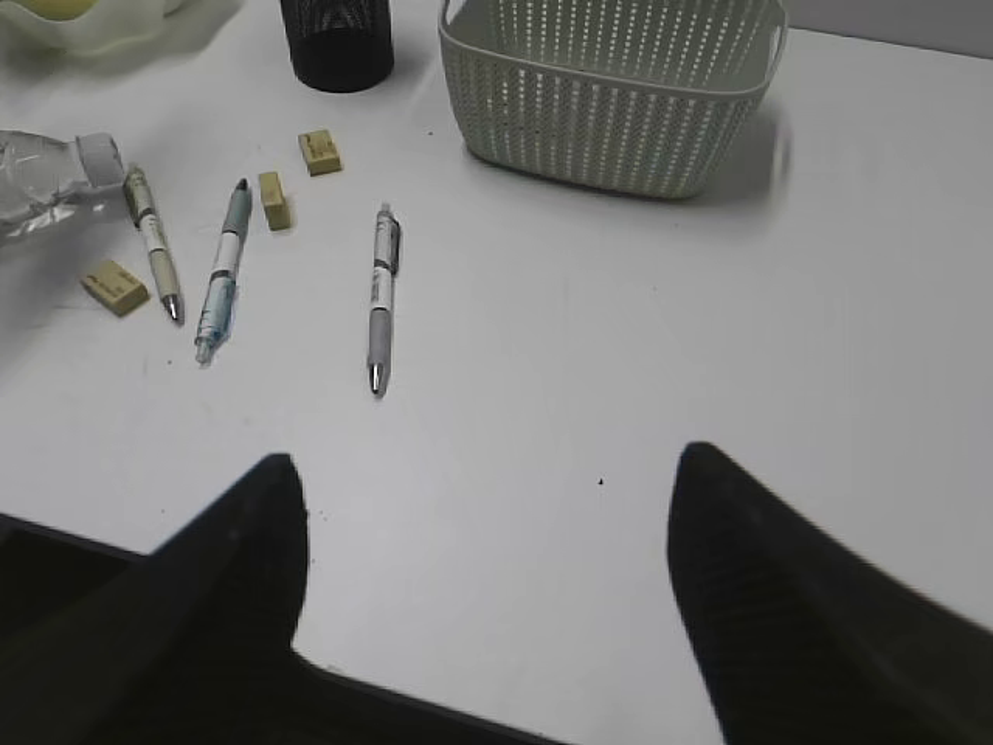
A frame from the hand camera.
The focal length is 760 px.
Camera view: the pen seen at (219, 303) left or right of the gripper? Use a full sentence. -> To line up with the pen seen at (219, 303), the gripper must shift left.
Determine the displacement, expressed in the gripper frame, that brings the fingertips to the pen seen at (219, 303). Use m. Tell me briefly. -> Move 0.150 meters left, 0.086 meters down and 0.310 meters forward.
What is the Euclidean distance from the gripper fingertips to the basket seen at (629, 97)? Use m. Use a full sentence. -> The distance from the fingertips to the basket seen at (629, 97) is 0.363 meters.
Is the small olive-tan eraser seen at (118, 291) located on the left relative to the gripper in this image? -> Yep
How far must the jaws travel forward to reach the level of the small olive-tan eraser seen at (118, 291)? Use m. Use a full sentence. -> Along where the gripper points, the separation between its tips and the small olive-tan eraser seen at (118, 291) is 0.309 meters.
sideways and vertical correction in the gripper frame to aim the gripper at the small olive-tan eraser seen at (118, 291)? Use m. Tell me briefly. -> It's 0.204 meters left and 0.078 meters down.
